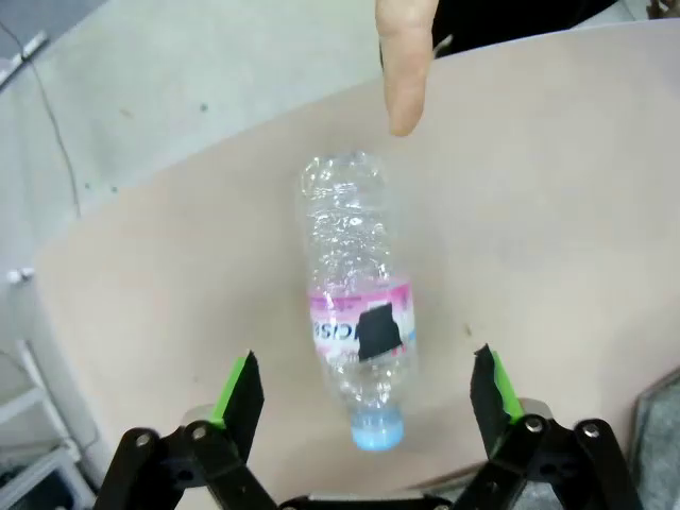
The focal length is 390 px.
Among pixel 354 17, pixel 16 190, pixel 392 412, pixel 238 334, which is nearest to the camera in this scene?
pixel 392 412

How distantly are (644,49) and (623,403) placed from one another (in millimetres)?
283

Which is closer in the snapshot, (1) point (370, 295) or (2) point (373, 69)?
(1) point (370, 295)

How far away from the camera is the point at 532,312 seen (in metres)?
0.233

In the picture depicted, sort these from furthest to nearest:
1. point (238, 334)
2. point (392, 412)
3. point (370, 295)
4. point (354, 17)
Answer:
point (354, 17) > point (238, 334) > point (392, 412) > point (370, 295)

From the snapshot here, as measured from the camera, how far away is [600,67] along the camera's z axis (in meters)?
0.208

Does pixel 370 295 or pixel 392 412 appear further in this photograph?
pixel 392 412

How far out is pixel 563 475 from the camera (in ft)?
0.275

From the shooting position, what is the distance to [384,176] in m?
0.231

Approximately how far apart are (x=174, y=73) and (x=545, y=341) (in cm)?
131.3

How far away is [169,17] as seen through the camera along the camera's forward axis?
1095 mm

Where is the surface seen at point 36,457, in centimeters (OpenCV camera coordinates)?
(-131.8, 84.2, 110.7)

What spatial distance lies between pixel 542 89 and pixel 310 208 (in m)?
0.174

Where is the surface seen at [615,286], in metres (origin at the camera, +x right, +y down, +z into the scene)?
(0.193, 0.018, 0.225)

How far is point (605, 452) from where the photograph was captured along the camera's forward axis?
7.5cm

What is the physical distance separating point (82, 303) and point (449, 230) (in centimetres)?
28.3

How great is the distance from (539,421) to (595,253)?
0.184 metres

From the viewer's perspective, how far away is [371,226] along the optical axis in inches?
7.75

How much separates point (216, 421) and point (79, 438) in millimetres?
1799

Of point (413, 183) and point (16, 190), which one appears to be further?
point (16, 190)

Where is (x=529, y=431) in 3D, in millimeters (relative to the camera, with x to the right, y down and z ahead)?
(50, 46, 89)

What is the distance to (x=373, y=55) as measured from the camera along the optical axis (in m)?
1.038

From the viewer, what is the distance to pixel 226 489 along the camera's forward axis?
78mm
